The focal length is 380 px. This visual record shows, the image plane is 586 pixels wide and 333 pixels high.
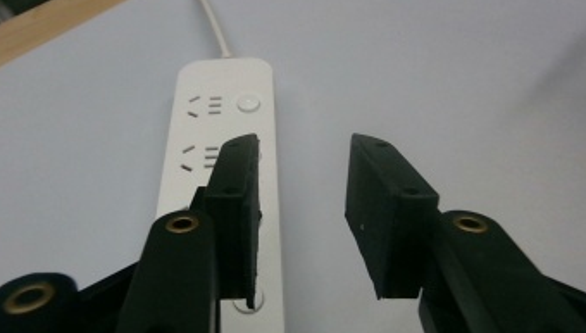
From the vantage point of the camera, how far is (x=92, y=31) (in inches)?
13.93

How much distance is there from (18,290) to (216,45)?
308mm

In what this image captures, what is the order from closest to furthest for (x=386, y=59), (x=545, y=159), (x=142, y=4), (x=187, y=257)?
(x=187, y=257)
(x=545, y=159)
(x=386, y=59)
(x=142, y=4)

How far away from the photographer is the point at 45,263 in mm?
219

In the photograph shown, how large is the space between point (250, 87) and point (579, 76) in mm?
266

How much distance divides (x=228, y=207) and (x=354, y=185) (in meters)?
0.040

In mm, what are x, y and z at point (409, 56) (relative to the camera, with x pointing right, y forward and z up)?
(99, 329, 94)

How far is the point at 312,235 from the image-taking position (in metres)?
0.231

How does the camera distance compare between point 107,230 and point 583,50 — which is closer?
point 107,230

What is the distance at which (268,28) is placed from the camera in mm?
353

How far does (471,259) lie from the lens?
2.63 inches

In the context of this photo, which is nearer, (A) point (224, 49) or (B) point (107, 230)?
(B) point (107, 230)

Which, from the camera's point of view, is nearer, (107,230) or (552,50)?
(107,230)

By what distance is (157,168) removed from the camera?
0.260 meters

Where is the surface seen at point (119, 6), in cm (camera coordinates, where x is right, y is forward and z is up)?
(-17.6, 37.8, 16.3)

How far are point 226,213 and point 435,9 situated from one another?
36.2 cm

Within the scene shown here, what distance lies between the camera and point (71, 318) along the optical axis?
0.059m

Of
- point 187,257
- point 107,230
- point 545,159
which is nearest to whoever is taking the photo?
point 187,257

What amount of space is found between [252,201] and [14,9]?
1796mm

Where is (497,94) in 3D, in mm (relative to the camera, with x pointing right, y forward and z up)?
(160, 302, 57)

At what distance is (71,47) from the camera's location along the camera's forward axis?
34.0 cm

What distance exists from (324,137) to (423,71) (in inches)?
4.31

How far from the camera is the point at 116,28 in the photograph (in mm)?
356
